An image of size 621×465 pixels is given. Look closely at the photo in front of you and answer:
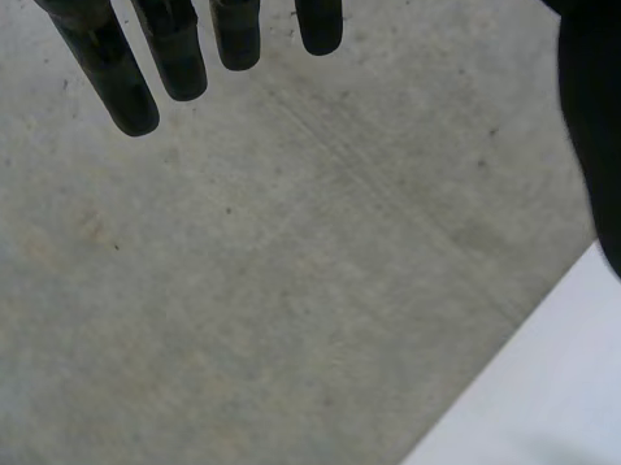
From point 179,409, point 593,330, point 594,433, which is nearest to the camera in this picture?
point 594,433

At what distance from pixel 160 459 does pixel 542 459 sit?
372mm

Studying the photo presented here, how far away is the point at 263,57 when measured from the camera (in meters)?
0.577

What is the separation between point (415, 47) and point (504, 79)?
0.363 feet

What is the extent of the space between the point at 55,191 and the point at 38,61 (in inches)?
5.75

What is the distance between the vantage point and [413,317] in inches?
21.55

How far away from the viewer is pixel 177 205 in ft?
1.818

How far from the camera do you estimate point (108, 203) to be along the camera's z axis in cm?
55.3

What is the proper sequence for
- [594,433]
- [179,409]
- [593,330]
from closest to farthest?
[594,433], [593,330], [179,409]

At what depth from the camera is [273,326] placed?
54.2 cm

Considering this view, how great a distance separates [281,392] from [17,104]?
41.9 cm

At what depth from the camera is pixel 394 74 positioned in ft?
1.900

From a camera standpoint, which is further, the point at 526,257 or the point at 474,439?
the point at 526,257

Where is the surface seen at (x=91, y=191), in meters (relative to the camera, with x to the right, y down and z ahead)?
(-0.233, -0.044, 0.554)

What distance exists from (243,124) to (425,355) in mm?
321

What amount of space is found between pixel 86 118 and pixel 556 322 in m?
0.530

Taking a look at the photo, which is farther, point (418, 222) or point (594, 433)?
point (418, 222)

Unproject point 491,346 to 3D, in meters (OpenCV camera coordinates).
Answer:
(0.198, 0.124, 0.545)

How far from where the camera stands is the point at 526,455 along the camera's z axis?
351 mm

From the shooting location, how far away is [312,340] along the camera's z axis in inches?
21.32

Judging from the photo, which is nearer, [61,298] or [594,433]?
[594,433]

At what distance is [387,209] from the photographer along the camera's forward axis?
1.838 ft

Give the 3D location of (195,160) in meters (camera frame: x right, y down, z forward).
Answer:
(-0.124, -0.078, 0.561)
